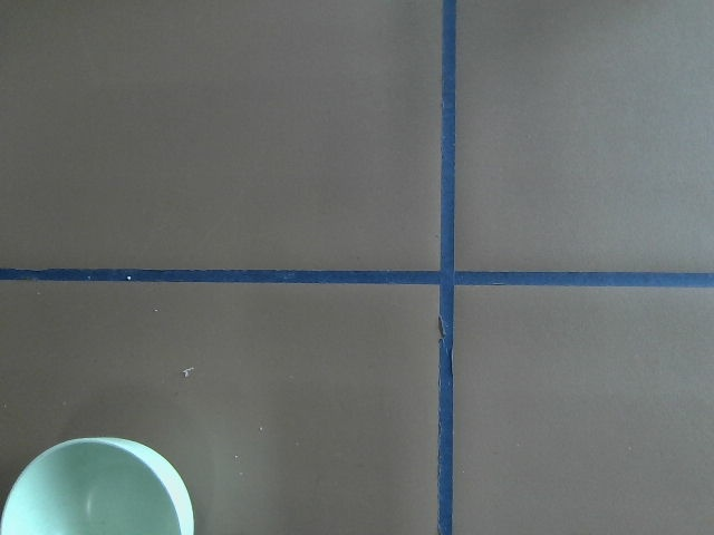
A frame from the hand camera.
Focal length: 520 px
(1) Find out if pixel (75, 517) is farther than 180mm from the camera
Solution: Yes
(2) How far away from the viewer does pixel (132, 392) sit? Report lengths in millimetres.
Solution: 409mm
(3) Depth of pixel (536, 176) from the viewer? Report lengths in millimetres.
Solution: 378mm
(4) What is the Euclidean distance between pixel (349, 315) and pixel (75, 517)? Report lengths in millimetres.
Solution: 257mm
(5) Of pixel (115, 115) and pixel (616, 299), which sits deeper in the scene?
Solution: Pixel (115, 115)
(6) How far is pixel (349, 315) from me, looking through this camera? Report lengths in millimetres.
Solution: 389mm
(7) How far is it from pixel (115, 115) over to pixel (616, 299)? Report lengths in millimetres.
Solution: 416mm
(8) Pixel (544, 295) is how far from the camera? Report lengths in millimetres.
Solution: 371mm
